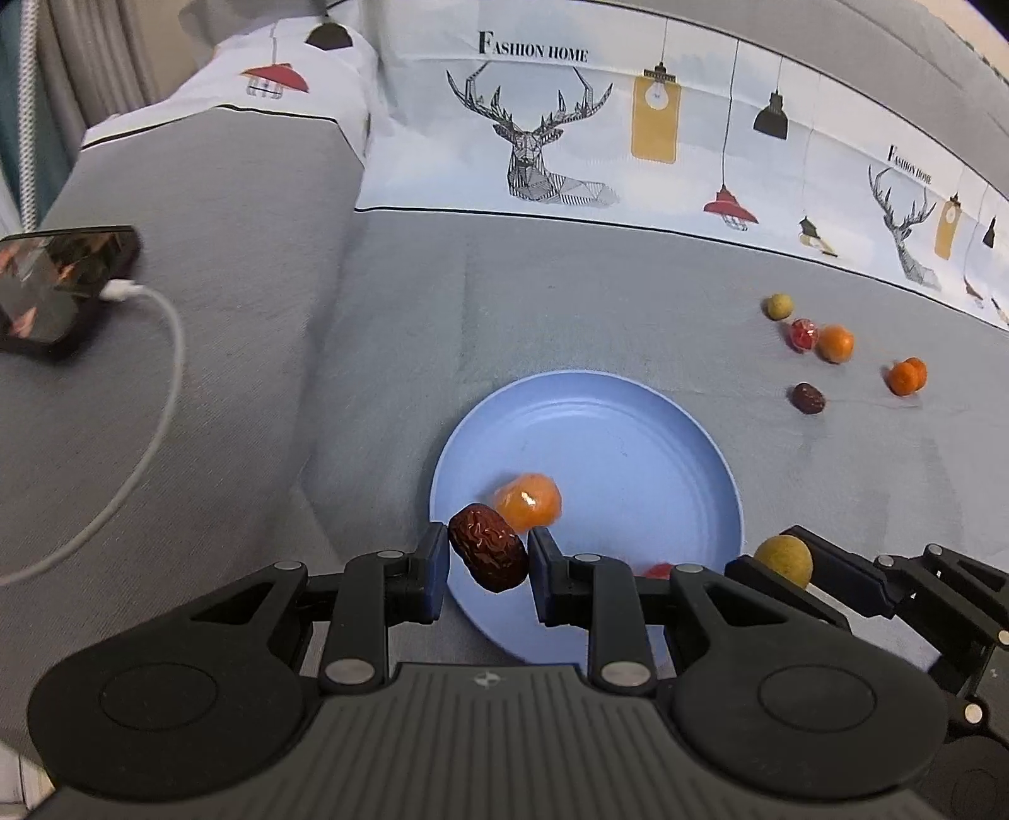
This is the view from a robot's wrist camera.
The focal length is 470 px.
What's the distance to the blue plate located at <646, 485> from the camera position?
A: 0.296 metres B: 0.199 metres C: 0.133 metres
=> A
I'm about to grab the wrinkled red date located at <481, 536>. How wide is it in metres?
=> 0.018 metres
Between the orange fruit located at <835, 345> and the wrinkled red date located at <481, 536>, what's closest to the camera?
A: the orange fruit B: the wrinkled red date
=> B
